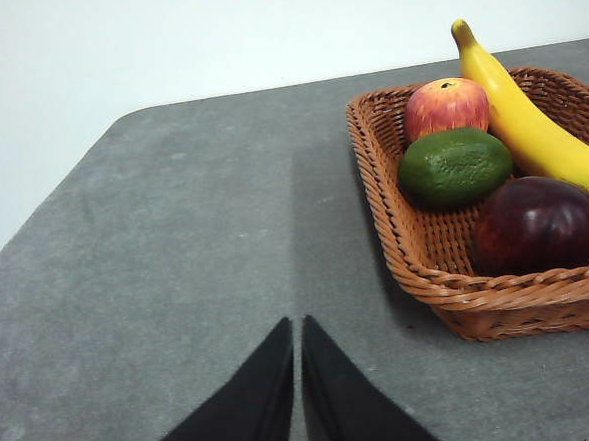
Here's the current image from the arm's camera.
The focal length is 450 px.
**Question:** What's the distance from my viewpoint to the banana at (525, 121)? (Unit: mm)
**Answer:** Roughly 352 mm from the viewpoint.

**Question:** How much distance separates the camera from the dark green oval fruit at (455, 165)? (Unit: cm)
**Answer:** I'd say 31.2 cm.

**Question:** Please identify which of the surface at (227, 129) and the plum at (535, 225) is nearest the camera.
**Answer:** The plum at (535, 225) is nearer.

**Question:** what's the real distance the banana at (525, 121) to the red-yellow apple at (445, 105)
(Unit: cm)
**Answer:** Looks like 6.2 cm.

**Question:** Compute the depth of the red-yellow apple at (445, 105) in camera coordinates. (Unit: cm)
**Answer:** The red-yellow apple at (445, 105) sits about 35.5 cm away.

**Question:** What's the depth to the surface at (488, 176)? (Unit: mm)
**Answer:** Depth: 317 mm.

